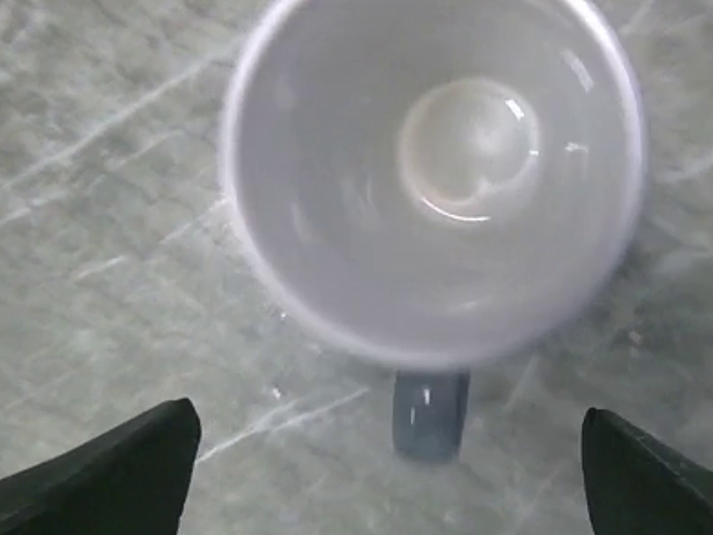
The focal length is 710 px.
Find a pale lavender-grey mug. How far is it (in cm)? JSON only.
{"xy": [433, 150], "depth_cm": 19.9}
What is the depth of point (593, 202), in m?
0.116
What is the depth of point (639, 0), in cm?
18.2
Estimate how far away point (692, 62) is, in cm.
18.3
